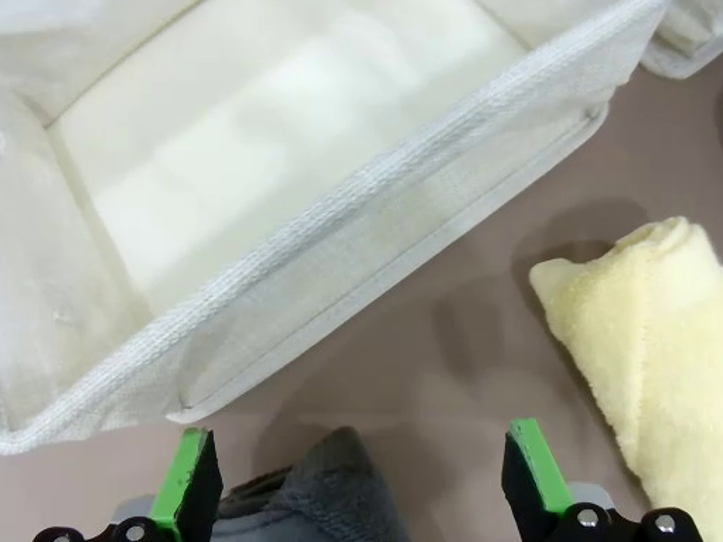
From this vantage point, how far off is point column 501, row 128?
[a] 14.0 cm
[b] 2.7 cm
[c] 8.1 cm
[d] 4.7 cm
a
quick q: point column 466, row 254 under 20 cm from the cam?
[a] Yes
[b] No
b
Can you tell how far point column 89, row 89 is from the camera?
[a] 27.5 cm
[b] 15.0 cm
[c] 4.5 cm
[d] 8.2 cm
a
